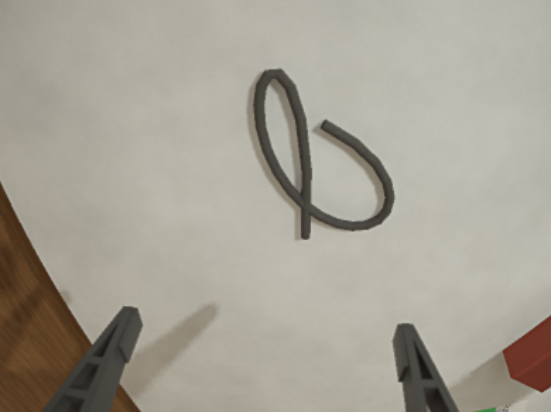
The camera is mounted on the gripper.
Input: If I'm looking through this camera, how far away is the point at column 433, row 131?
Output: 17.7 cm
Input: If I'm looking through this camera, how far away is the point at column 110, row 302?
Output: 26.7 cm
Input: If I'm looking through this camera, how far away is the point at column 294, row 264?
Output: 23.0 cm
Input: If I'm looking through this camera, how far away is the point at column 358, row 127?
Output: 18.1 cm
